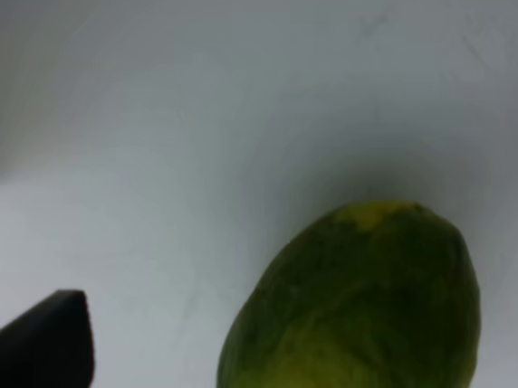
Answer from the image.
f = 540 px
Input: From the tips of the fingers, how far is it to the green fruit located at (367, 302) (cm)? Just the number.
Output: 2.0
